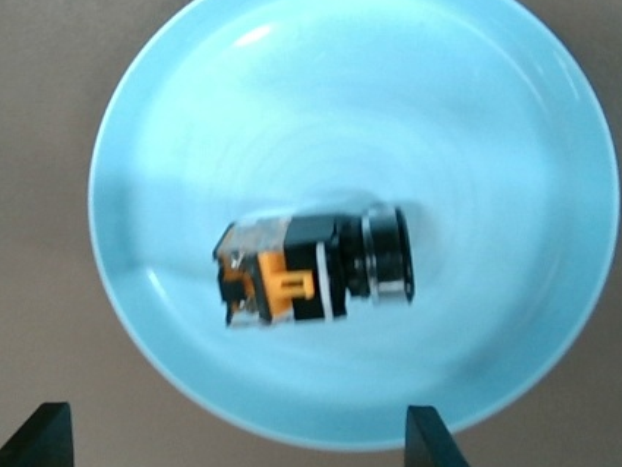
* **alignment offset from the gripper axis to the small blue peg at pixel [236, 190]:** Small blue peg not found
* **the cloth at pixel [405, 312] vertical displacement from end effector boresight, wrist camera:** Not in this picture
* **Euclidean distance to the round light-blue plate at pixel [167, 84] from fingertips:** 12 centimetres
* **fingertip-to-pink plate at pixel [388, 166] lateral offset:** Not in this picture
